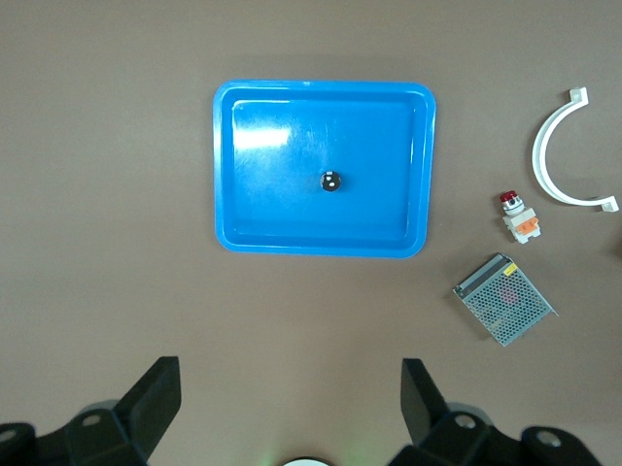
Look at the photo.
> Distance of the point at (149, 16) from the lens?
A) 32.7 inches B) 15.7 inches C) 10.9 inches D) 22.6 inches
D
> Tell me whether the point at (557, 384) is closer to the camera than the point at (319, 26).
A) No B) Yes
A
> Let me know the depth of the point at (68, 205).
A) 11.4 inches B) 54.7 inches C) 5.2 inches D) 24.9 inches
D
